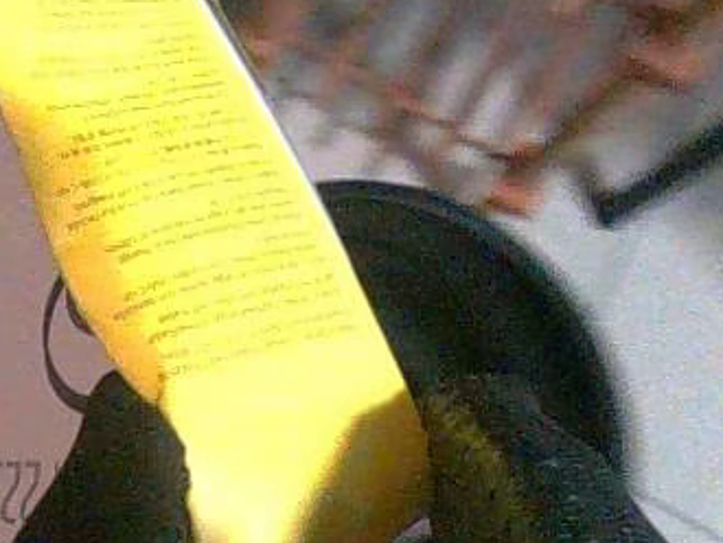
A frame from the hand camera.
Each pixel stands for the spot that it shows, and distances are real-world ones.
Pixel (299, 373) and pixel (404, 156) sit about 63 cm from each other.
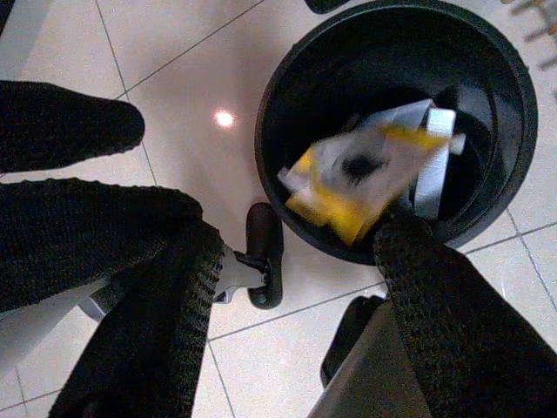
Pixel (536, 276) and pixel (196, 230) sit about 56 cm from each other.
